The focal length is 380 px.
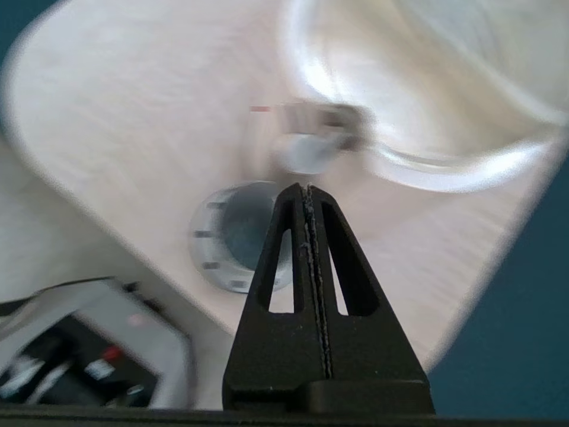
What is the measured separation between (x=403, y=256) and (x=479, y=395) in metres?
0.474

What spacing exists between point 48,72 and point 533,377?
39.33 inches

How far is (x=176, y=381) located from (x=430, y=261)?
74.0cm

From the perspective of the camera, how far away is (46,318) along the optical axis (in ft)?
3.022

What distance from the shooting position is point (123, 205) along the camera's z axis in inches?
16.53

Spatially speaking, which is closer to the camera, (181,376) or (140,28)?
(140,28)

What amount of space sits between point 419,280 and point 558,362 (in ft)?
1.819

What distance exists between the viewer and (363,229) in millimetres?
487

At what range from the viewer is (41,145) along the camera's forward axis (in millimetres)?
420

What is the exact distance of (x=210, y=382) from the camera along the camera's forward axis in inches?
42.98

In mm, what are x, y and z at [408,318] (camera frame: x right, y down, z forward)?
(151, 129, 474)

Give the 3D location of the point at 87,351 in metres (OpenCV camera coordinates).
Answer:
(-0.499, 0.349, 0.928)

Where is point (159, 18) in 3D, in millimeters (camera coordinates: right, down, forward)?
(-160, -249, 475)

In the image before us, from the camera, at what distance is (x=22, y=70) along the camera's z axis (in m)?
0.431

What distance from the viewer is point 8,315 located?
3.052ft

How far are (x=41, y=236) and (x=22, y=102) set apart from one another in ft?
2.766

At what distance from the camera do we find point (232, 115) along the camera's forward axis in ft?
1.534

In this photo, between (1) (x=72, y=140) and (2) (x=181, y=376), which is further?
(2) (x=181, y=376)

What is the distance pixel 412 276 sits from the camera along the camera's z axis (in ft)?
1.599

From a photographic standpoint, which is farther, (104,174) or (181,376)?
(181,376)

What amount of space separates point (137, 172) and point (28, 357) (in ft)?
2.568
